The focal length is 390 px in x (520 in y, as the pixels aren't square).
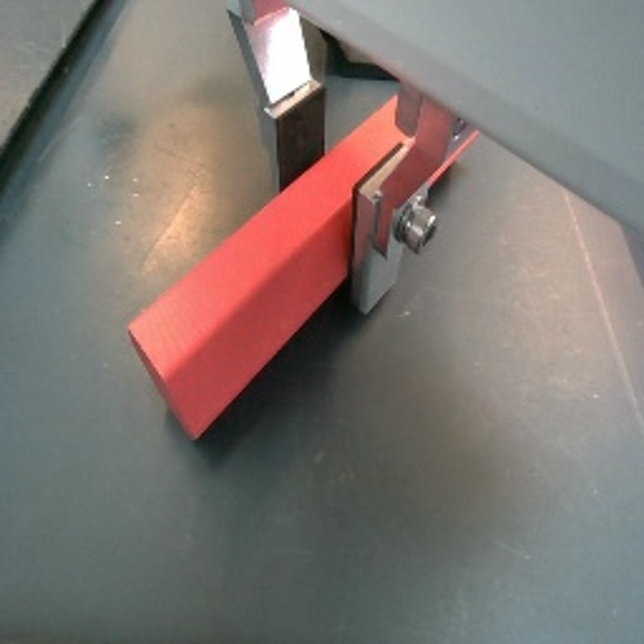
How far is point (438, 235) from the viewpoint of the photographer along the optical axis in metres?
0.163

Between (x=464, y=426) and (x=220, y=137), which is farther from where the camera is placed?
(x=220, y=137)

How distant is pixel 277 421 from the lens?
0.414ft

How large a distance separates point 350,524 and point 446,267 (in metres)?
0.085

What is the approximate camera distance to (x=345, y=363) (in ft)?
0.445

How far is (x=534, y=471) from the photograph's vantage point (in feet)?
0.395

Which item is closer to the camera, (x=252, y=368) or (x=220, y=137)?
(x=252, y=368)

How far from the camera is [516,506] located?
11.6cm

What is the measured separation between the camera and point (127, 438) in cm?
12.2

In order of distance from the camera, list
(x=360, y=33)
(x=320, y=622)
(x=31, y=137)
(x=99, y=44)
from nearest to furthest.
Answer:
(x=360, y=33) → (x=320, y=622) → (x=31, y=137) → (x=99, y=44)

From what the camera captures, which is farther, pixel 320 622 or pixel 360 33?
pixel 320 622

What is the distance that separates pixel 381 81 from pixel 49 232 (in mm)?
169

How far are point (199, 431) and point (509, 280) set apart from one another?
122mm

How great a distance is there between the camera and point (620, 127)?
0.049 metres

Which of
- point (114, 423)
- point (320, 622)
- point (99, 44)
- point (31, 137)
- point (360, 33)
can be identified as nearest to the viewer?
point (360, 33)

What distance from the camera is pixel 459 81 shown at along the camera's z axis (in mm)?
61

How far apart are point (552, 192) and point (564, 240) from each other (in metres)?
0.023

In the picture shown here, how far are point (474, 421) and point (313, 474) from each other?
0.177ft

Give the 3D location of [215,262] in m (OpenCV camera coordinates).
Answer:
(-0.028, -0.013, 0.112)

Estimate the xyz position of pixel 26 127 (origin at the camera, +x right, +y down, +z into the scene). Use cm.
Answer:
(-13.4, -6.8, 18.0)

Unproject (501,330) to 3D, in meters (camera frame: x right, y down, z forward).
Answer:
(0.068, 0.002, 0.143)

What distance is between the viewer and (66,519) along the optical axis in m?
0.111

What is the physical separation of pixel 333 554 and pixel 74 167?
168 mm
